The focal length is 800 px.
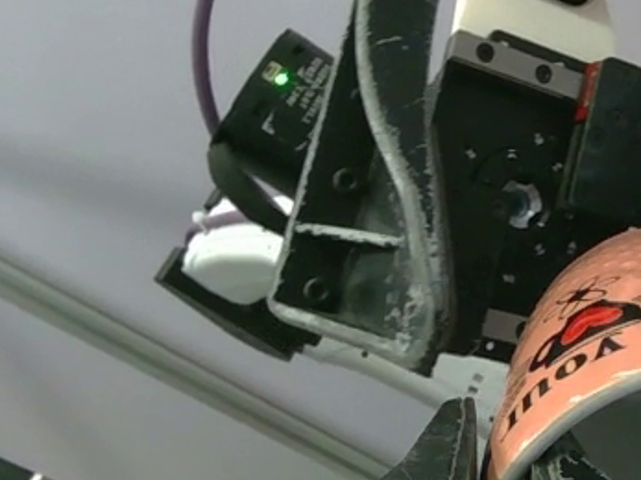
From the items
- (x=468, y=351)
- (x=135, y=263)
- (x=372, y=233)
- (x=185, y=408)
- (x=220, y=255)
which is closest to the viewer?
(x=372, y=233)

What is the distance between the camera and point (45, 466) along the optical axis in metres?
1.18

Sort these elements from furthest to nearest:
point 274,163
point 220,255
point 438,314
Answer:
point 220,255, point 274,163, point 438,314

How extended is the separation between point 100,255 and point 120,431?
332 mm

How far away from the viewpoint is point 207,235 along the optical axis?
549mm

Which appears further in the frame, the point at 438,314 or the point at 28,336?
the point at 28,336

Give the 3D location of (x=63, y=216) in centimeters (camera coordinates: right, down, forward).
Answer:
(-24.5, -2.4, 87.8)

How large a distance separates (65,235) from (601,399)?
0.83m

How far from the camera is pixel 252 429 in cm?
103.1

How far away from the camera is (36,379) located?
1.13 meters

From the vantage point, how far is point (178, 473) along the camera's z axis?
1124 millimetres

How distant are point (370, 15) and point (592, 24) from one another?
0.09 metres

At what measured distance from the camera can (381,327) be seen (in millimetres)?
178

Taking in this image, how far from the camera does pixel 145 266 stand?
896mm

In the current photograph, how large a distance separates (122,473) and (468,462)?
1.12m

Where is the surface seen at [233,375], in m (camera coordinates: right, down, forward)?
(-0.089, 0.150, 0.945)

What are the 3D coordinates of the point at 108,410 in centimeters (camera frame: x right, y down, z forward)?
(-26.0, 21.7, 112.7)

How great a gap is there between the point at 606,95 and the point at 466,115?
0.145ft

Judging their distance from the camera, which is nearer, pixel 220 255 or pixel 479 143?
pixel 479 143

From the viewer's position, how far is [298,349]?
2.069 ft

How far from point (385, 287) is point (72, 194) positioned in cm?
73.3

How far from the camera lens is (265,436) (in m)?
1.02
